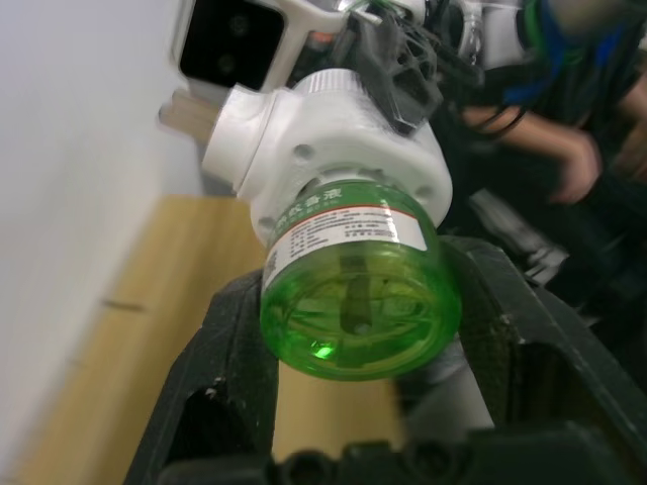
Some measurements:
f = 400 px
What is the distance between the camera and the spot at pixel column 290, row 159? 0.105 m.
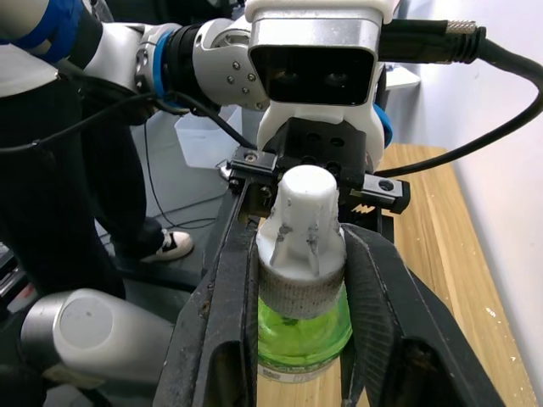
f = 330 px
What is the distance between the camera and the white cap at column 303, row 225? 0.081 m.
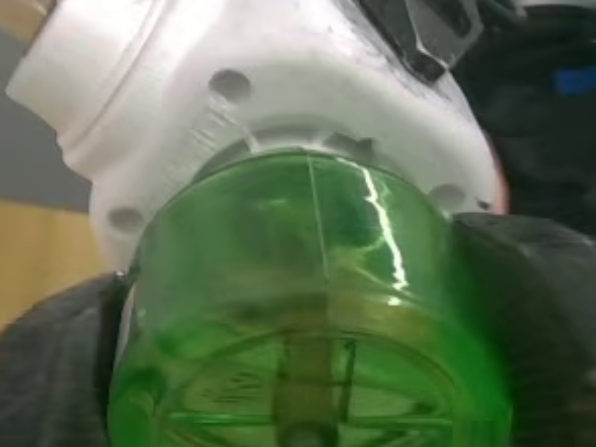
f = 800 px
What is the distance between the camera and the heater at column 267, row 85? 0.107 m.
